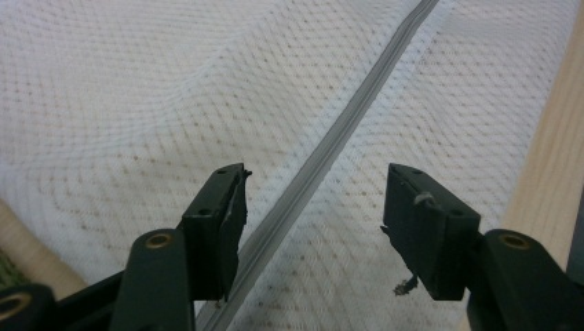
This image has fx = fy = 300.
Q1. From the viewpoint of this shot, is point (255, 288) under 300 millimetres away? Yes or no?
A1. Yes

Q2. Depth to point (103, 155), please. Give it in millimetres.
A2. 149 millimetres

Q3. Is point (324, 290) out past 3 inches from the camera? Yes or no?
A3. Yes

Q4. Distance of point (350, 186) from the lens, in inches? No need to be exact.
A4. 6 inches

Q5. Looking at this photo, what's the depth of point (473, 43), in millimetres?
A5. 184 millimetres

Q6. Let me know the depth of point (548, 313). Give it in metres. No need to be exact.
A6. 0.05 metres

